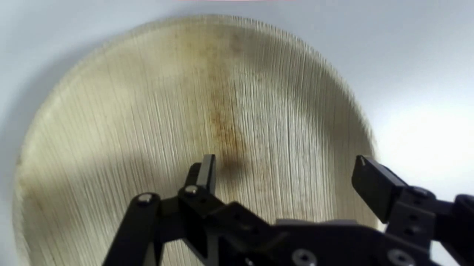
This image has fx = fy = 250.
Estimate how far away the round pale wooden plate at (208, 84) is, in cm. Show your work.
Real span ≈ 22.0 cm
Opposite edges: (19, 158), (360, 110)
Span in pixels = √((360 - 19)² + (158 - 110)²) = 344 px
Distance from the camera = focal length × real span / span in pixels = 250 × 22.0 / 344 = 16.0 cm
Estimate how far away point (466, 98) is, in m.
0.25
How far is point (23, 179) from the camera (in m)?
0.15
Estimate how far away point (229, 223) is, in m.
0.09
